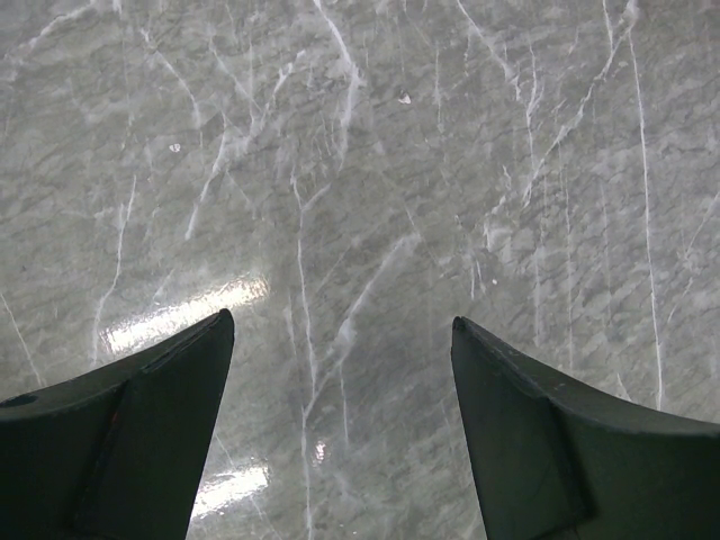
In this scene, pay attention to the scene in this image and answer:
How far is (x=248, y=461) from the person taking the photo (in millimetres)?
298

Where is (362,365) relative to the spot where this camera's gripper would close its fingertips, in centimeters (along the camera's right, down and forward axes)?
(0.9, 4.9, 16.8)

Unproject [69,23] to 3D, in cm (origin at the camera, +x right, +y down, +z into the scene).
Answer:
(-20.7, -17.9, 31.1)

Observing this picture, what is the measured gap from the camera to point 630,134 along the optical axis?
1.226 feet

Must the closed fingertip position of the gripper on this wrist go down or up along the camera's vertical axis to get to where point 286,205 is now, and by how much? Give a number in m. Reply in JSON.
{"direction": "up", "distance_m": 0.067}

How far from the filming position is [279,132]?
0.326 metres

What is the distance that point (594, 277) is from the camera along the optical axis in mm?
354

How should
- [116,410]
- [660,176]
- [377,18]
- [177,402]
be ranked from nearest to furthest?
[116,410], [177,402], [377,18], [660,176]

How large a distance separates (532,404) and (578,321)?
302mm

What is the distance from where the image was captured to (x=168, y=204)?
309 mm

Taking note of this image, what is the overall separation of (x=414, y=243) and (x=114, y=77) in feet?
0.815

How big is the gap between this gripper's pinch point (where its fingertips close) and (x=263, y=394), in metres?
0.179

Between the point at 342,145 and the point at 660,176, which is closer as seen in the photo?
the point at 342,145

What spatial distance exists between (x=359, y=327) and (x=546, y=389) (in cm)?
23.8

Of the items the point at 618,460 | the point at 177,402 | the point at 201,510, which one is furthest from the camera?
the point at 201,510

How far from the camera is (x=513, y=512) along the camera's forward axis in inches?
3.53

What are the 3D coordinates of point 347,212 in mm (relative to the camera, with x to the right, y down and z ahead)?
(-8, -45, 328)

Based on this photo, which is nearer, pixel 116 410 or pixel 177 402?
pixel 116 410

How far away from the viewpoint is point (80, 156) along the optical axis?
30.3cm

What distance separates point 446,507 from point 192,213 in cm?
27.8

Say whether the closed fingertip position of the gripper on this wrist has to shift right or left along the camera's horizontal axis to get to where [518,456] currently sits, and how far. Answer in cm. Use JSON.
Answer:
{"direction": "right", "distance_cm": 3.8}

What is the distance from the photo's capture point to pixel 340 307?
320 mm

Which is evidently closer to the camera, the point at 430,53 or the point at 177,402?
the point at 177,402

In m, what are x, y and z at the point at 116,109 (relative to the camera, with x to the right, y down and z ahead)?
(-0.172, -0.116, 0.310)

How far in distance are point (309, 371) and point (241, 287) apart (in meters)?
0.077

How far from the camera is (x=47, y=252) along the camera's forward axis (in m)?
0.293

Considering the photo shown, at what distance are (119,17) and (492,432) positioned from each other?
372 millimetres
